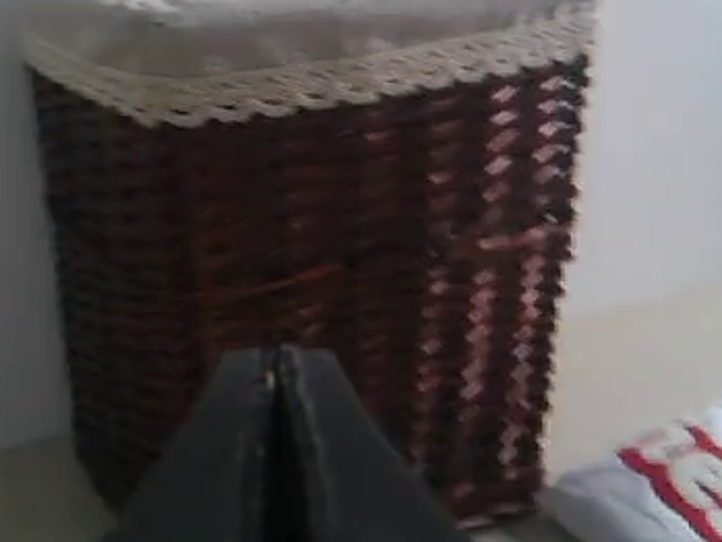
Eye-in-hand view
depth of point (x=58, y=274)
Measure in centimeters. I'd say 69.2 centimeters.
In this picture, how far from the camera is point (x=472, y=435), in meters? Depth: 0.678 meters.
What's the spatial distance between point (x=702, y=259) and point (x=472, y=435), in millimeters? I'd say 514 millimeters.
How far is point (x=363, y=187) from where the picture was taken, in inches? About 21.8 inches from the camera.
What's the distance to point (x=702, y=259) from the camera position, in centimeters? I'd estimate 109.4 centimeters.
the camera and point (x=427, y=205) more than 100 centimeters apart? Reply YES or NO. NO
